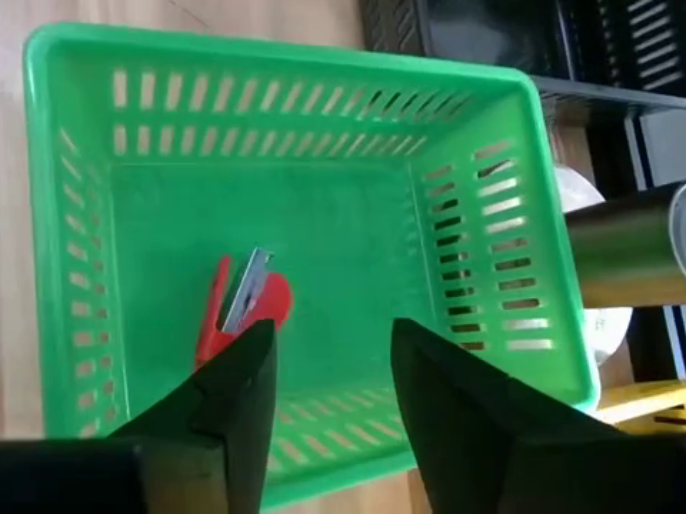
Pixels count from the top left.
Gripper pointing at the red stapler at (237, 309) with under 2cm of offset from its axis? No
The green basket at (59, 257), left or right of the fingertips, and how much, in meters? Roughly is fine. Roughly 0.06m to the left.
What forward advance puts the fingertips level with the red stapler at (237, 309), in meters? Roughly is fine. 0.04m ahead.
